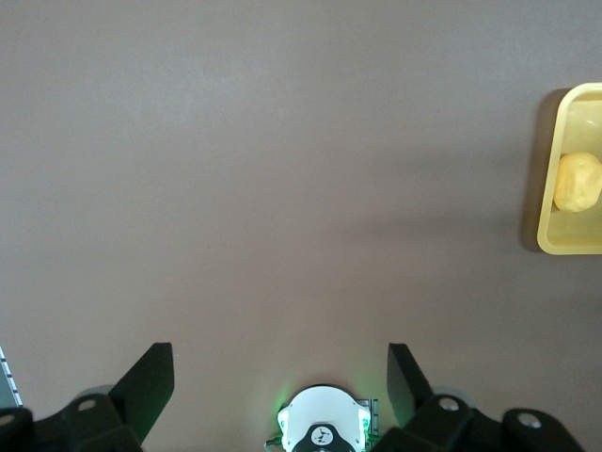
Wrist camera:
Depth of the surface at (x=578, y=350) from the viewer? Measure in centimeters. ~65.7 centimeters
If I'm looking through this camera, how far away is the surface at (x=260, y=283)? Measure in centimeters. ~66.0 centimeters
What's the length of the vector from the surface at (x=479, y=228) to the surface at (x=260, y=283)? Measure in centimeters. ~38.9 centimeters
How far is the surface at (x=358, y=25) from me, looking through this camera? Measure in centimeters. ~53.2 centimeters
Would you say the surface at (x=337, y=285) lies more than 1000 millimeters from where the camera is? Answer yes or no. No
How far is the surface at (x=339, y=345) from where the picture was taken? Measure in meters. ~0.686 meters
